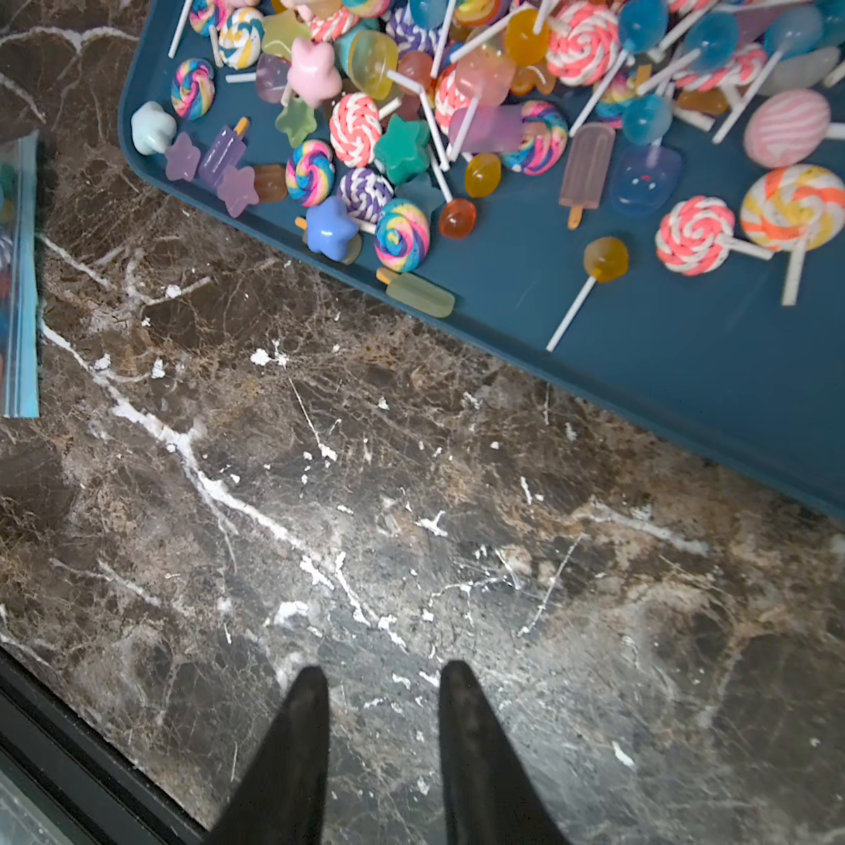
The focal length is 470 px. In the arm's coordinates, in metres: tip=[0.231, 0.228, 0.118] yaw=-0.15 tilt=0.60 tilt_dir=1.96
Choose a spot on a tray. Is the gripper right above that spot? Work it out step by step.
Tray: pixel (807, 410)
Going straight down, the gripper lands at: (469, 560)
Gap right in the image ~ 0.113 m
Gap up in the image ~ 0.057 m
Image right, in the arm's axes = (cos(yaw), sin(yaw)) = (cos(-0.15), sin(-0.15)) = (0.989, -0.149)
Image up, in the arm's axes = (-sin(yaw), cos(yaw)) = (0.149, 0.989)
Move = gap right * image right + gap up * image up = 0.113 * (0.989, -0.149) + 0.057 * (0.149, 0.989) = (0.120, 0.040) m
Goal = tip + move = (0.231, 0.228) + (0.120, 0.040) = (0.351, 0.268) m
Distance to move = sqrt(0.120**2 + 0.040**2) = 0.126 m
Lined up (within 0.02 m)? 0.126 >= 0.02, so no
